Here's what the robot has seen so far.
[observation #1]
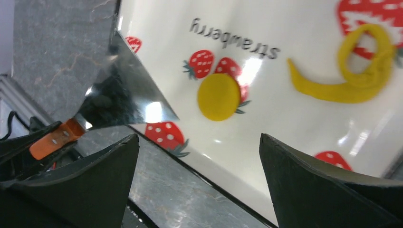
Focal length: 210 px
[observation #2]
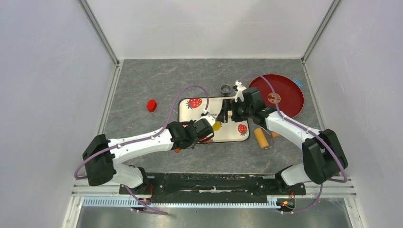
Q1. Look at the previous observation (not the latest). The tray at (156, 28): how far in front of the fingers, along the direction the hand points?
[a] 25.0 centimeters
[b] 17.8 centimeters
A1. [b] 17.8 centimeters

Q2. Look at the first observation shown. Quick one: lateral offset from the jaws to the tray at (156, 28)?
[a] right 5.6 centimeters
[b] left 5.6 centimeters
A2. [b] left 5.6 centimeters

